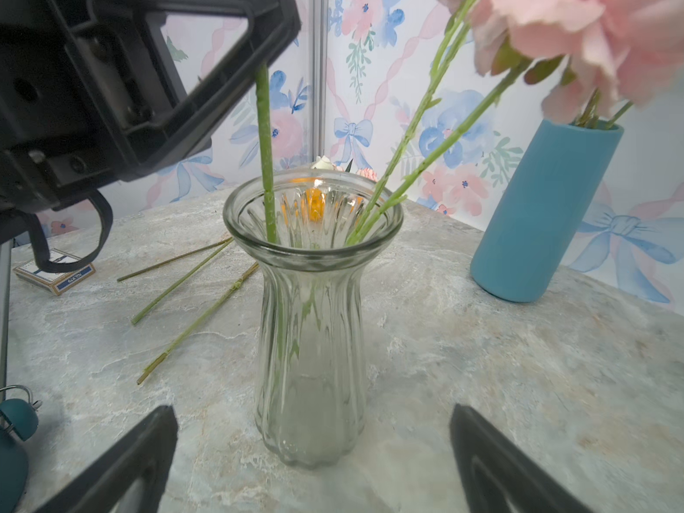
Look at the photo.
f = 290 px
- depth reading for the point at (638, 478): 27.9 cm
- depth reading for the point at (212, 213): 58.4 cm
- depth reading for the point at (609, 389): 34.5 cm
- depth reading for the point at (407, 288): 44.8 cm
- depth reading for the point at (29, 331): 32.7 cm
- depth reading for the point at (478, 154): 58.9 cm
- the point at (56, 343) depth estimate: 31.9 cm
